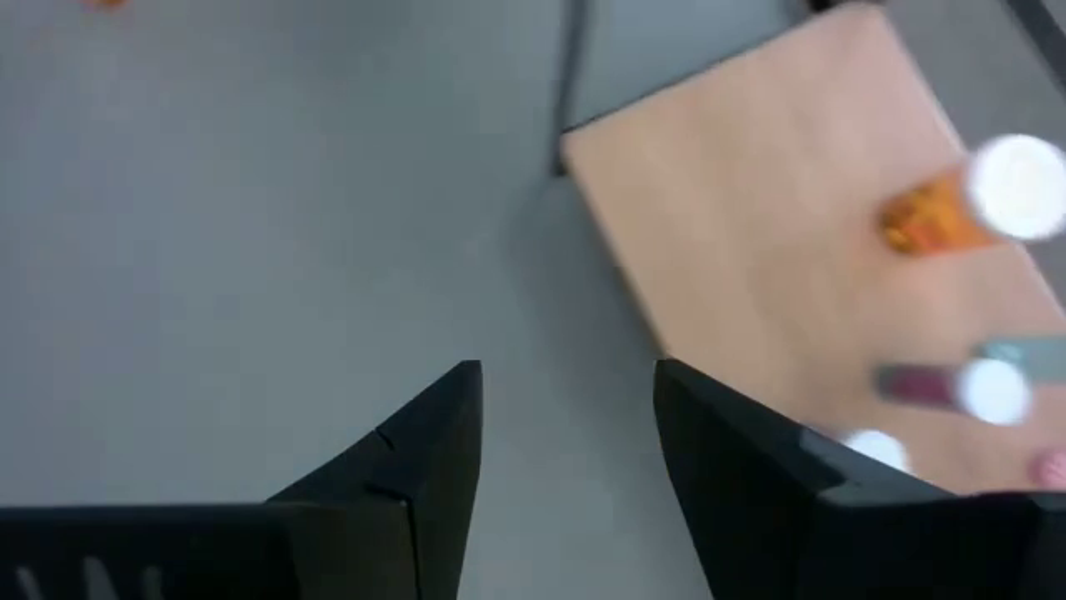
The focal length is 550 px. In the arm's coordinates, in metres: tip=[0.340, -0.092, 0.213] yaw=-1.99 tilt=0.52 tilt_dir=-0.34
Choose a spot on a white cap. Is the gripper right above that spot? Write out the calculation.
White cap: at (1016, 174)
Spot straight below the gripper: (562, 384)
Gap right in the image ≈ 0.189 m
Gap up in the image ≈ 0.086 m
Image right, in the arm's axes = (cos(yaw), sin(yaw)) = (cos(-1.99), sin(-1.99)) = (-0.407, -0.913)
Image up, in the arm's axes = (-sin(yaw), cos(yaw)) = (0.913, -0.407)
Move = gap right · image right + gap up · image up = 0.189 · (-0.407, -0.913) + 0.086 · (0.913, -0.407) = (0.002, -0.208) m
Goal = tip + move = (0.340, -0.092) + (0.002, -0.208) = (0.342, -0.300) m
Distance to move = √(0.002² + (-0.208)²) = 0.208 m
Lined up (within 0.02 m)? 0.208 ≥ 0.02, so no
